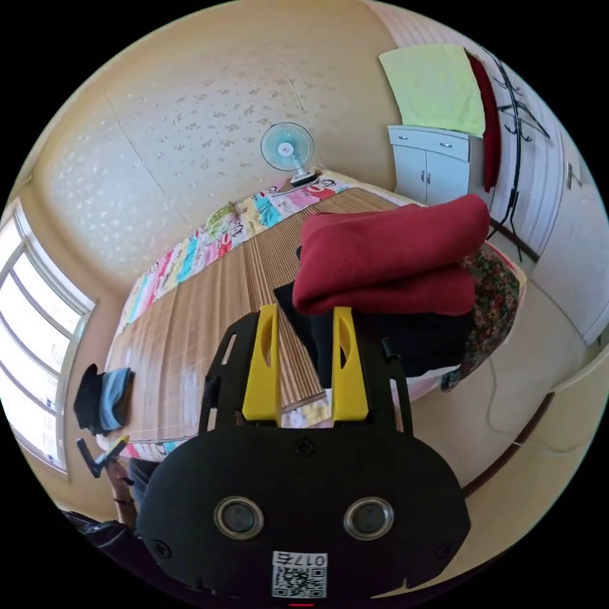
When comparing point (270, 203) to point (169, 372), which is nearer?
point (169, 372)

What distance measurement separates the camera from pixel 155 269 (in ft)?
4.09

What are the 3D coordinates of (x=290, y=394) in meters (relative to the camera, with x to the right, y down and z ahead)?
(-0.032, 0.191, 0.378)

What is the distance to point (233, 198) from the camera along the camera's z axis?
1236mm

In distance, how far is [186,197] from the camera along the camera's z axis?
3.561 feet

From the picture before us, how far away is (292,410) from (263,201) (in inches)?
50.20

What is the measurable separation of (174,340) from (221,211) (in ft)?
3.32

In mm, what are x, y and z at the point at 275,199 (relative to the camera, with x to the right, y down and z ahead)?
(-192, -744, 1060)

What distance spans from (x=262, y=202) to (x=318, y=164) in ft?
2.13

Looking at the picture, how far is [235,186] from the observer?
116.8 centimetres

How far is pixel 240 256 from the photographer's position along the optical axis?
0.78 metres

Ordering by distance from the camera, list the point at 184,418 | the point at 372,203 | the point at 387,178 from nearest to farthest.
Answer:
1. the point at 184,418
2. the point at 372,203
3. the point at 387,178

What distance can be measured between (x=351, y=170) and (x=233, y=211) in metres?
1.14

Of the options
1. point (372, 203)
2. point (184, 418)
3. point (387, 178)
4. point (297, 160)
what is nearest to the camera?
point (184, 418)

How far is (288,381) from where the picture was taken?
0.39m

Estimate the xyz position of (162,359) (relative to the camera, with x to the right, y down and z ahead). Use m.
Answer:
(-0.589, 0.202, 0.587)

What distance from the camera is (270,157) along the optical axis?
0.96 meters

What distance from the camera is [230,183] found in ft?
3.75

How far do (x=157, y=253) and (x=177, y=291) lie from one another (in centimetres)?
92.7

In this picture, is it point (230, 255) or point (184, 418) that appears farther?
point (230, 255)

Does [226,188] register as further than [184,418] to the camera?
Yes

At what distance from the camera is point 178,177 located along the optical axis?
94.3 cm

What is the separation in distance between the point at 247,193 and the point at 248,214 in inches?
15.01
